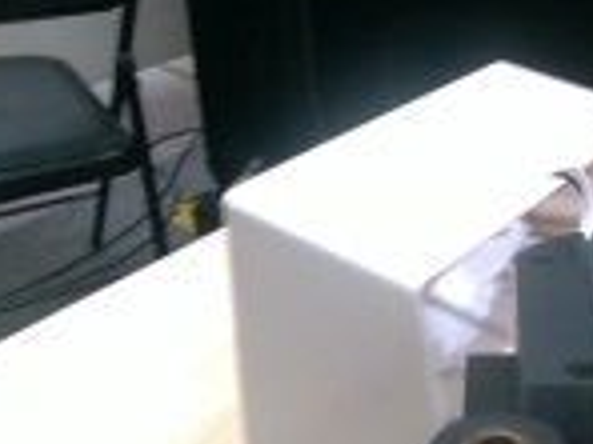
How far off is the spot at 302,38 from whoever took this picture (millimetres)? 1764 mm.
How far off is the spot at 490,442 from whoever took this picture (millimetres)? 72 mm.
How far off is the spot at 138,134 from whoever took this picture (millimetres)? 1419 mm.
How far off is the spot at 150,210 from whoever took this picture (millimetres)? 1518 mm.
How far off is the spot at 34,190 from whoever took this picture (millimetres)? 1329 mm.
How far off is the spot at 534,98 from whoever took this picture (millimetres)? 294 mm.
